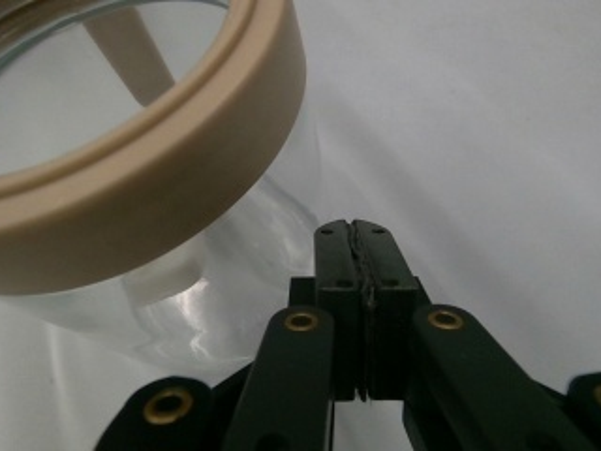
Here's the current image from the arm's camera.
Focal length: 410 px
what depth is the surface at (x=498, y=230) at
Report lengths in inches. about 5.3 in
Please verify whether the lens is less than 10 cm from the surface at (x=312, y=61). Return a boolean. false
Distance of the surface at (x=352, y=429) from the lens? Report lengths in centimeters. about 11.1 cm
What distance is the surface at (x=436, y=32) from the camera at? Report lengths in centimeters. about 18.8 cm
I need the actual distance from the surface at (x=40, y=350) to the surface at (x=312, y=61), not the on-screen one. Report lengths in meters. about 0.162 m
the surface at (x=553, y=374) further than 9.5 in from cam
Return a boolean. false
